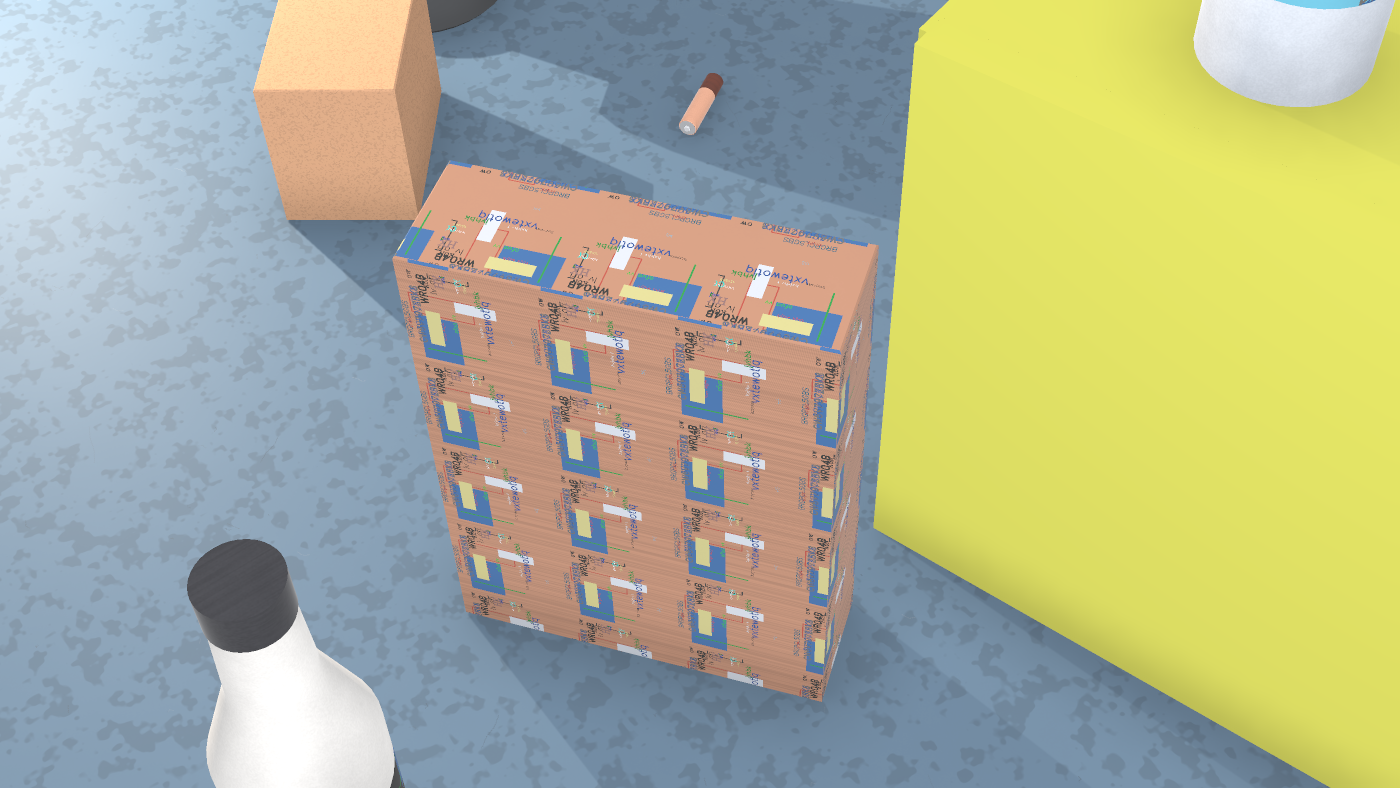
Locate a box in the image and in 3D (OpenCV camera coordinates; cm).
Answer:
(644, 419), at (-2.0, 0.9, 67.3)

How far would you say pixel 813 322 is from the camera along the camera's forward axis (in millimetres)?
623

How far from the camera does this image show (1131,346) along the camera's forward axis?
2.163 feet

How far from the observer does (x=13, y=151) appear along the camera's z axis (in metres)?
1.026

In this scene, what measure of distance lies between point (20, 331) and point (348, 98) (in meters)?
0.207

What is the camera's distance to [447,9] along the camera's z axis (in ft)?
3.522

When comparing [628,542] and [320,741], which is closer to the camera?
[320,741]

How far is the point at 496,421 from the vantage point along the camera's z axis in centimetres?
70.2

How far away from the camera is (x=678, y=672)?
79.4 centimetres

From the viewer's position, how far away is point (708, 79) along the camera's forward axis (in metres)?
1.038

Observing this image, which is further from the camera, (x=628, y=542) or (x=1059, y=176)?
(x=628, y=542)

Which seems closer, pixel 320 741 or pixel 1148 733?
pixel 320 741

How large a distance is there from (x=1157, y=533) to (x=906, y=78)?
0.413 meters

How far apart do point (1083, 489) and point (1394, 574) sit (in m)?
0.125

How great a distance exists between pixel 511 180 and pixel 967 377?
0.651ft

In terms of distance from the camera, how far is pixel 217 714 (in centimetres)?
59.6

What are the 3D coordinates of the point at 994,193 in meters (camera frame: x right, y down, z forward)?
(0.105, -0.072, 0.653)

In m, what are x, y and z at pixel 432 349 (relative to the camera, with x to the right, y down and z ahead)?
(-0.099, -0.017, 0.680)
